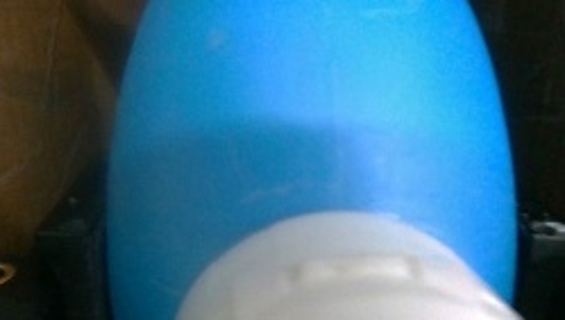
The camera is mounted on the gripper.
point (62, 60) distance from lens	10 cm
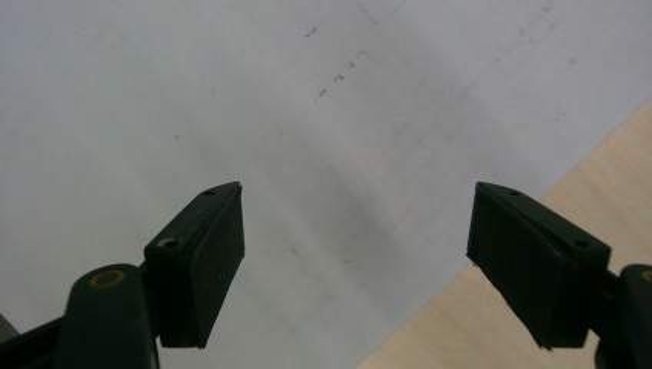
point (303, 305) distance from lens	17 cm
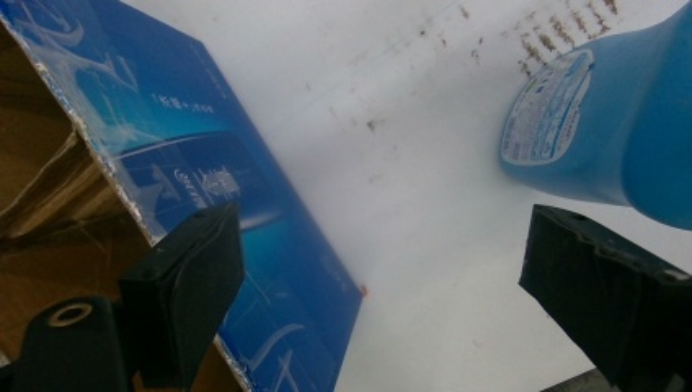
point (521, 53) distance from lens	25 cm
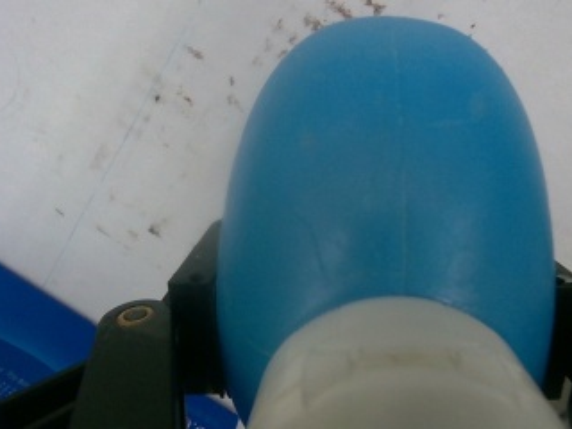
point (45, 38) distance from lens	21 cm
